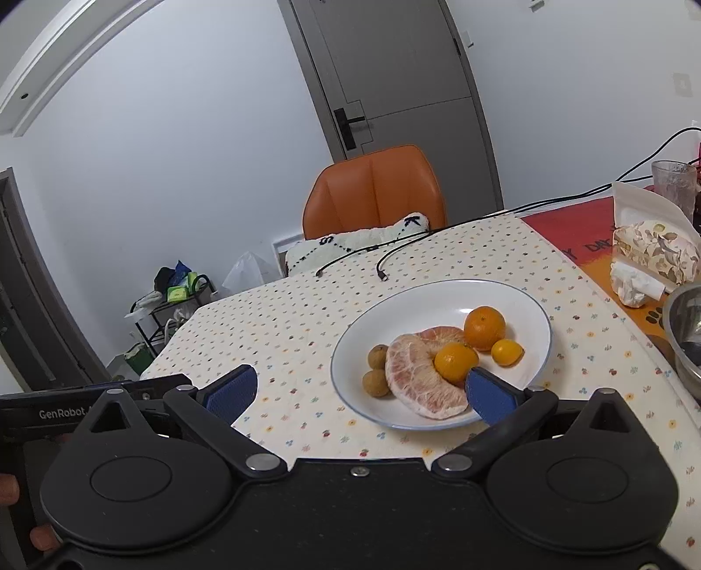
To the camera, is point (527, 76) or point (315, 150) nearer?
point (527, 76)

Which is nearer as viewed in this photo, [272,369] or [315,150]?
[272,369]

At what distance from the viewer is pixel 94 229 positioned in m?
1.795

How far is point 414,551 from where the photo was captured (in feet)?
0.116

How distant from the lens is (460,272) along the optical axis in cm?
46.8

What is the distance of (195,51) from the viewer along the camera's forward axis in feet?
4.457

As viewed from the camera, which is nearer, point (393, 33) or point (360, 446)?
point (360, 446)

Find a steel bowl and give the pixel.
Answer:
(684, 333)

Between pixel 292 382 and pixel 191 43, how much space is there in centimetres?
205.4

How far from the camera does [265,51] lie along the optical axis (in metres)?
1.404

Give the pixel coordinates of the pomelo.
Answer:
[421, 377]

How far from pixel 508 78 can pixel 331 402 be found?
1502 millimetres

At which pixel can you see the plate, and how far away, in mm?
(438, 298), 370 mm

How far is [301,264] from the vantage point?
39.53 inches

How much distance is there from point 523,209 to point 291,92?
1482 mm

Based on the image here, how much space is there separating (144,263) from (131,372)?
91.8cm

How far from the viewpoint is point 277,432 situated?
0.299 meters

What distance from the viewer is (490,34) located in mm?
1062

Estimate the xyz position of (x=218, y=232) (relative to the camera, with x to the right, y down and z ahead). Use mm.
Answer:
(-874, -353, 1867)

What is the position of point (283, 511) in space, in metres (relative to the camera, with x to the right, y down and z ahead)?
(-0.013, 0.036, 0.043)
